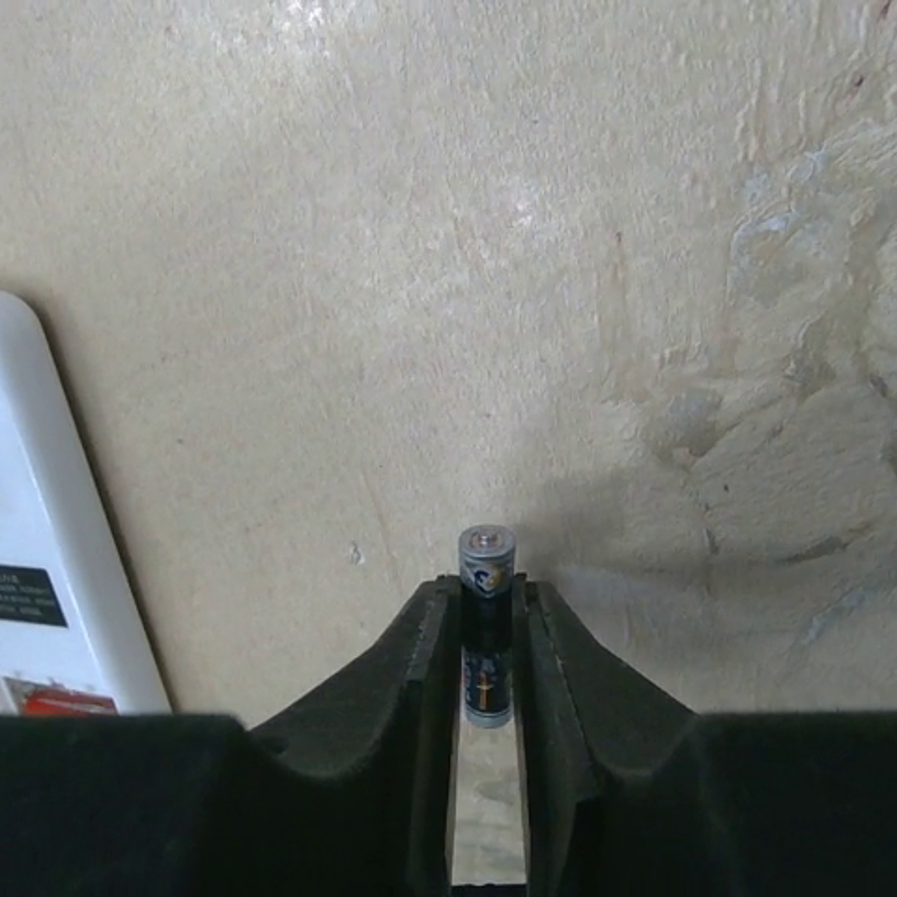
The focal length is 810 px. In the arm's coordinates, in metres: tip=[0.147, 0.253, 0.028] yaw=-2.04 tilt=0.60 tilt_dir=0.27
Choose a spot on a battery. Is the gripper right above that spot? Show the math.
Battery: at (486, 546)
Going straight down, the gripper lands at: (488, 603)
Gap right in the image: about 0.000 m
Gap up in the image: about 0.013 m
Image right, in the arm's axes = (cos(yaw), sin(yaw)) = (cos(-2.04), sin(-2.04)) = (-0.452, -0.892)
Image up, in the arm's axes = (-sin(yaw), cos(yaw)) = (0.892, -0.452)
Move = gap right * image right + gap up * image up = 0.000 * (-0.452, -0.892) + 0.013 * (0.892, -0.452) = (0.012, -0.006) m
New position = tip + move = (0.147, 0.253) + (0.012, -0.006) = (0.159, 0.247) m
Length of the move = sqrt(0.012^2 + (-0.006)^2) = 0.013 m
Lined up (within 0.02 m)? 0.013 < 0.02, so yes
